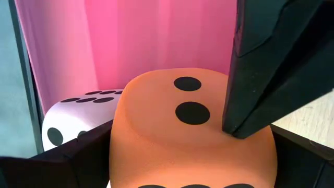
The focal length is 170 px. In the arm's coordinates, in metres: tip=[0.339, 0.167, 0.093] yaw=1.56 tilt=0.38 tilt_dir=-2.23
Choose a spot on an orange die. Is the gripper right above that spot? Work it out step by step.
Orange die: pixel (188, 136)
Going straight down, the gripper lands at: (184, 125)
Error right in the image ≈ 0.010 m
Error up in the image ≈ 0.006 m (measured parallel to the ground, though from here the point appears below the landing spot)
Image right, in the arm's axes = (cos(yaw), sin(yaw)) = (cos(1.56), sin(1.56)) = (0.011, 1.000)
Image up, in the arm's axes = (-sin(yaw), cos(yaw)) = (-1.000, 0.011)
Move = error right * image right + error up * image up = 0.010 * (0.011, 1.000) + 0.006 * (-1.000, 0.011) = (-0.006, 0.010) m
Goal = tip + move = (0.339, 0.167) + (-0.006, 0.010) = (0.333, 0.177) m
Length of the move = sqrt((-0.006)^2 + 0.010^2) = 0.012 m
Lined up (within 0.02 m)? 0.012 < 0.02, so yes
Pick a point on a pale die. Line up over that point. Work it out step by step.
Pale die: pixel (68, 117)
Going straight down, the gripper lands at: (184, 125)
Error right in the image ≈ -0.090 m
Error up in the image ≈ 0.000 m
Image right, in the arm's axes = (cos(yaw), sin(yaw)) = (cos(1.56), sin(1.56)) = (0.011, 1.000)
Image up, in the arm's axes = (-sin(yaw), cos(yaw)) = (-1.000, 0.011)
Move = error right * image right + error up * image up = -0.090 * (0.011, 1.000) + 0.000 * (-1.000, 0.011) = (-0.001, -0.090) m
Goal = tip + move = (0.339, 0.167) + (-0.001, -0.090) = (0.338, 0.077) m
Length of the move = sqrt((-0.001)^2 + (-0.090)^2) = 0.090 m
Already lined up (within 0.02 m)? 0.090 >= 0.02, so no
